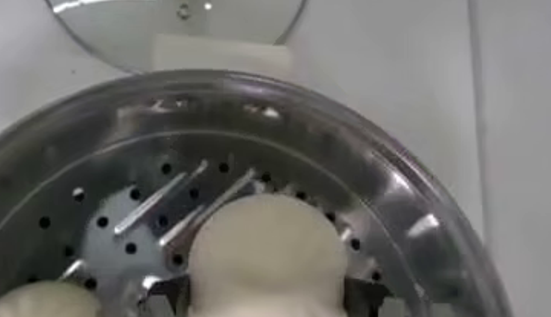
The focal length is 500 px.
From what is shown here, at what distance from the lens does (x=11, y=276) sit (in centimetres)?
27.2

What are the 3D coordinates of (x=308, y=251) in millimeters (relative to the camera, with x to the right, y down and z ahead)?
(15, 43, 231)

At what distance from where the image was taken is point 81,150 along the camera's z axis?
28.7cm

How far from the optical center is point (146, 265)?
0.944 ft

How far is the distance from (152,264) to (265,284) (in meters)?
0.095

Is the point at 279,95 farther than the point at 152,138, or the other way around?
the point at 152,138

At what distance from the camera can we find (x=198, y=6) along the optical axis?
1.653 feet

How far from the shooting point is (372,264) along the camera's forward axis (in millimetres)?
315

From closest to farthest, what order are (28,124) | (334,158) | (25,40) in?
(28,124) → (334,158) → (25,40)

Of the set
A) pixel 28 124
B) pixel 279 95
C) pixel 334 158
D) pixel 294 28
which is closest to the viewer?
pixel 28 124

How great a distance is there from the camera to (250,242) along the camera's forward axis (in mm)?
230

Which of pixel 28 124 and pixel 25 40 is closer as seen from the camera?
pixel 28 124

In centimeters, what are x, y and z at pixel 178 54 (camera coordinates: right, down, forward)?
(-5.5, -5.8, 28.0)

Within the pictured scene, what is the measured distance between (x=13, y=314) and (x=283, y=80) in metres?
0.185

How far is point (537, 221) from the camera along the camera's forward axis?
51.4cm

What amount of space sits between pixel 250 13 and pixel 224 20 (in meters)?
0.029

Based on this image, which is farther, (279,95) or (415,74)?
(415,74)

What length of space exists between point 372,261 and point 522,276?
25.4cm

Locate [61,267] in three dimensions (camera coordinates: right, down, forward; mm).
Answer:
(-123, 62, 278)

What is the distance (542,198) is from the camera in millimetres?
523

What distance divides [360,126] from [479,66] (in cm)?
35.4

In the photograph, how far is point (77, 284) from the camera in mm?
278

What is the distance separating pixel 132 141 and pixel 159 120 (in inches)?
1.06
